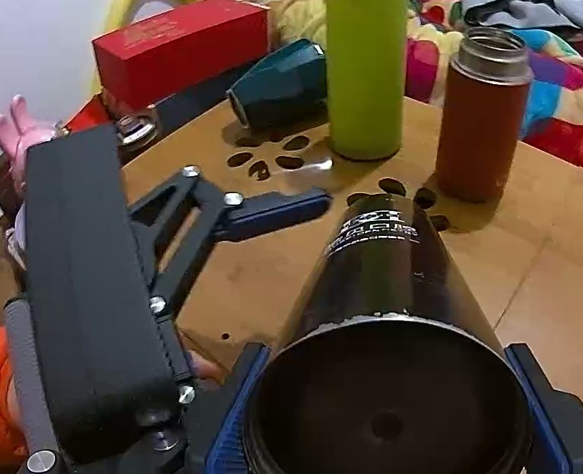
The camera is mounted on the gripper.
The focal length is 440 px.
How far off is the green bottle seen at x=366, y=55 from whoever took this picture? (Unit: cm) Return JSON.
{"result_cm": 30.3}

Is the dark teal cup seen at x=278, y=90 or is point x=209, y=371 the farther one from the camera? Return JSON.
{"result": "dark teal cup seen at x=278, y=90"}

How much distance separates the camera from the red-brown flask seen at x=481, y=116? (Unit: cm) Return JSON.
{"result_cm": 26.9}

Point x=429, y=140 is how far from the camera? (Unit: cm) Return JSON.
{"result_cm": 38.5}

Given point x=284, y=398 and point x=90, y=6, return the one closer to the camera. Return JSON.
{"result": "point x=284, y=398"}

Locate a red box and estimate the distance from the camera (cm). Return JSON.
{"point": [177, 47], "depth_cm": 62.0}

